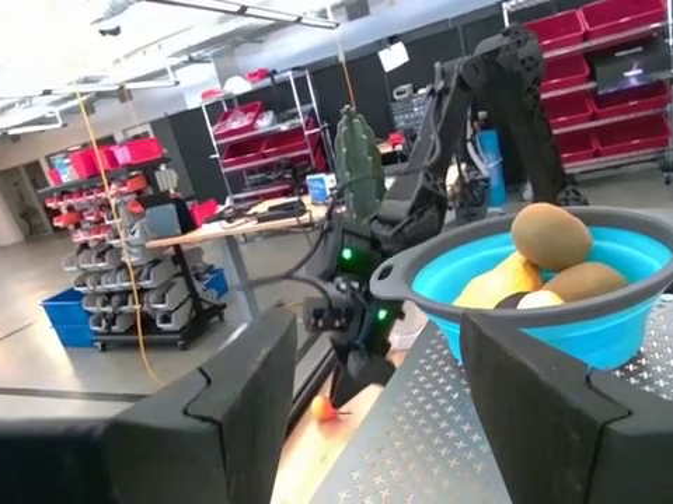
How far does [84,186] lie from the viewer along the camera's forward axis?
3.135 meters

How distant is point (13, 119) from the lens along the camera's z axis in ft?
17.869

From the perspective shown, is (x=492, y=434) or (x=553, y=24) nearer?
(x=492, y=434)

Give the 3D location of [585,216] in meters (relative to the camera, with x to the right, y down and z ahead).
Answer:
(0.213, -0.031, 0.384)

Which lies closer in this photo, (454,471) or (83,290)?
(454,471)

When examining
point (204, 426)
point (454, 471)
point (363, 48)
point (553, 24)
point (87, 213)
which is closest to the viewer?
point (204, 426)

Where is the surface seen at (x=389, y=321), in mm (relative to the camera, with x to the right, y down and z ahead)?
(62, 82, 534)

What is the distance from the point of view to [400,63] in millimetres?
4900

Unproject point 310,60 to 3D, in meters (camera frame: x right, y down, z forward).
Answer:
(-0.297, -2.198, 5.221)

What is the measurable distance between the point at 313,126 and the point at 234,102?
3.389ft

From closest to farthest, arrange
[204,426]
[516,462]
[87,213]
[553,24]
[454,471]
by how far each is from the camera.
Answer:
[204,426] → [516,462] → [454,471] → [87,213] → [553,24]

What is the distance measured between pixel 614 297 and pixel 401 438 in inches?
6.26

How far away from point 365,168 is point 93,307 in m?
3.415

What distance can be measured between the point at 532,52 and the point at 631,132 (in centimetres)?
432.2

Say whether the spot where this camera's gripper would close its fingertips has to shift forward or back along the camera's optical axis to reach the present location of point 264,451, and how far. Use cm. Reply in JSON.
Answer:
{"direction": "back", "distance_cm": 3.0}

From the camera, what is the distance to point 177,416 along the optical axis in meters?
0.060

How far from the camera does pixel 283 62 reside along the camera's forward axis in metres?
5.316

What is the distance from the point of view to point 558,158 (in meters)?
0.640

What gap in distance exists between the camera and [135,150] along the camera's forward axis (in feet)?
9.770

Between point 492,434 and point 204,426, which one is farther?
point 492,434

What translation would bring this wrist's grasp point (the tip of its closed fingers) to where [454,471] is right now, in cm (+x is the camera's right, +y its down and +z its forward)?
(5.9, 11.0, 15.5)

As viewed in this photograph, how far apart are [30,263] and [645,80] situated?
6.756 metres

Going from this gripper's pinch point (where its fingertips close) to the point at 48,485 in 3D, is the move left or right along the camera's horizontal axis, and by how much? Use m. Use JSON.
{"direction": "left", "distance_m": 0.034}

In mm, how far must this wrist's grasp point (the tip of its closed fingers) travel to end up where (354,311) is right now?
423

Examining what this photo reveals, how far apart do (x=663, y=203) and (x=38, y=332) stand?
18.002 feet

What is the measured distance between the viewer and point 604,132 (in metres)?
4.120

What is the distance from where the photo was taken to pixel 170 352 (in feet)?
10.654
